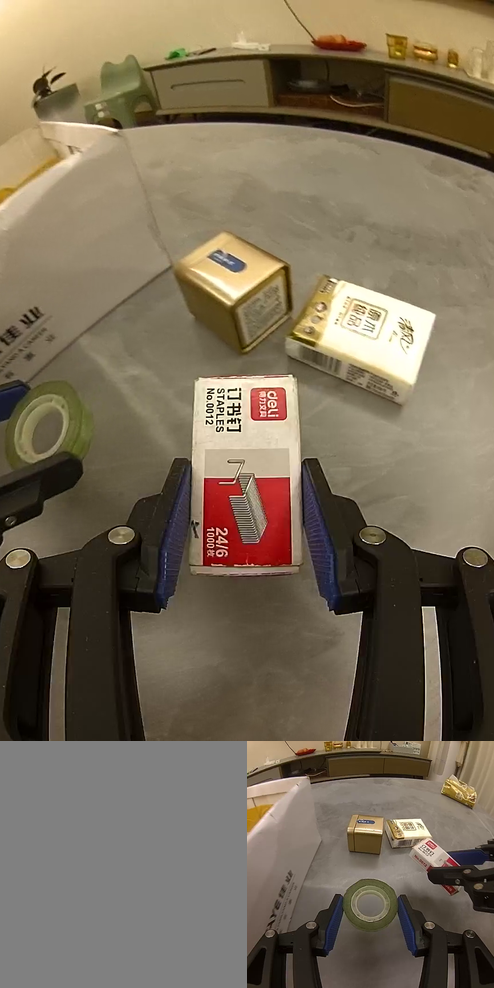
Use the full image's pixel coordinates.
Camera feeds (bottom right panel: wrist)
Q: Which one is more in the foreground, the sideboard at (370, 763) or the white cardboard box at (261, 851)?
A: the white cardboard box
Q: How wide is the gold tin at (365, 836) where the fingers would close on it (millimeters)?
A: 51 mm
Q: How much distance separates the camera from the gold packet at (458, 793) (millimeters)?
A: 388 mm
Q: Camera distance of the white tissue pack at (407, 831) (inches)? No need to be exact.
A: 9 in
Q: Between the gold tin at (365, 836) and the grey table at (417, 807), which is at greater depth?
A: the grey table
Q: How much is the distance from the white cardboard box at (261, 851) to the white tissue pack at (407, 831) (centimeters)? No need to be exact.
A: 21 cm
